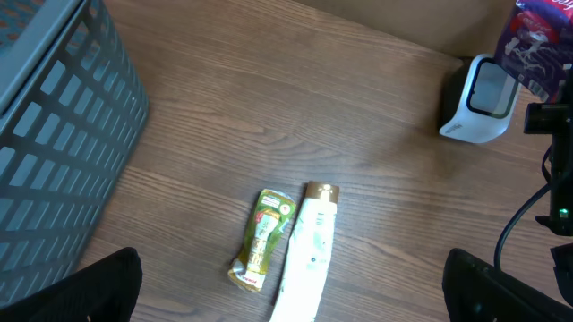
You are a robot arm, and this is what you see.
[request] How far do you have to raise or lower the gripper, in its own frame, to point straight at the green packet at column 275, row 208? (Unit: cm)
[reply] 16.1 cm down
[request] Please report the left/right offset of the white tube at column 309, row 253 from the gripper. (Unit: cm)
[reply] 3.0 cm right
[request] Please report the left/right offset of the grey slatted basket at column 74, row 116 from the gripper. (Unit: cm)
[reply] 19.1 cm left
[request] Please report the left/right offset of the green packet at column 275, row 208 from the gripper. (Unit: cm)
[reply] 1.7 cm left
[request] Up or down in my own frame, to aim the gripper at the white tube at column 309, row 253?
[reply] down
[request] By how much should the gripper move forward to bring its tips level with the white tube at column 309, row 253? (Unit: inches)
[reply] approximately 9.4 in
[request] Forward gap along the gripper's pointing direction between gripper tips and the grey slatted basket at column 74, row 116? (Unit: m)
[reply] approximately 0.179 m
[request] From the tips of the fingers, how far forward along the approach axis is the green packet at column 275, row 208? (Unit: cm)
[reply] approximately 25.9 cm
